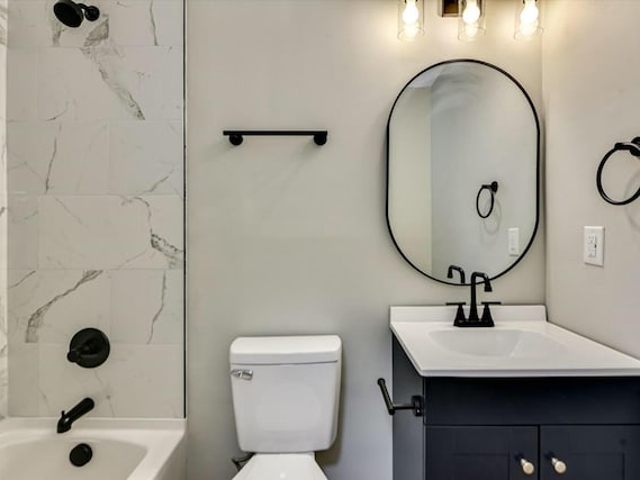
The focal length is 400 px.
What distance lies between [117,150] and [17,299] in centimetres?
71

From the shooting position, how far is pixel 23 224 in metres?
1.56

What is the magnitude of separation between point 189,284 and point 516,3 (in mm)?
1723

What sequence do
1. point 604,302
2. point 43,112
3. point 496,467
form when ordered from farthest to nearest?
point 43,112, point 604,302, point 496,467

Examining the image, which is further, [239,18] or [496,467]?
[239,18]

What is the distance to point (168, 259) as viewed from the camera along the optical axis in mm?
1571

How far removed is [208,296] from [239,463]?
65 cm

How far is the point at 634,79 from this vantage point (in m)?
1.09

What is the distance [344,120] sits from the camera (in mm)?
1588

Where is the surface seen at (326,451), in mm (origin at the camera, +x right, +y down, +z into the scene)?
(28, 855, 1602)

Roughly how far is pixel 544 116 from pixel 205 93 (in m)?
1.35

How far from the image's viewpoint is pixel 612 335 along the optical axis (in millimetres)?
1198

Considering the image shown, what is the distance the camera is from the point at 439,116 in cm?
157

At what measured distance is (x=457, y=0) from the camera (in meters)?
1.55

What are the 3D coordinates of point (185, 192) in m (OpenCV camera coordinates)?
(-0.53, -0.19, 1.58)

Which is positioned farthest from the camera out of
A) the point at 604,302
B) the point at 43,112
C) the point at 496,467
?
the point at 43,112

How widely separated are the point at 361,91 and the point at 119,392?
153 cm

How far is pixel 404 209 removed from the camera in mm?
1575

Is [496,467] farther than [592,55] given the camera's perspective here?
No

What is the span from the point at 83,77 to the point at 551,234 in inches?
76.2

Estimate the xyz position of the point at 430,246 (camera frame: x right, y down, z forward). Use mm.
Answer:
(439, 27, 1574)

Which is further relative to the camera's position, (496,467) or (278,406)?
(278,406)

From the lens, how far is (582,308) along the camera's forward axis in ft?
4.44
